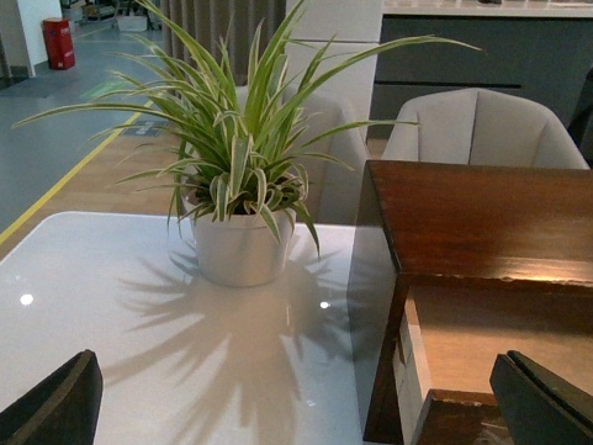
Q1. You're trying to reach the potted plant located at x=241, y=178. Move left or right?
A1. left

Q2. The potted plant located at x=241, y=178 — depth, in millimeters?
A2. 463

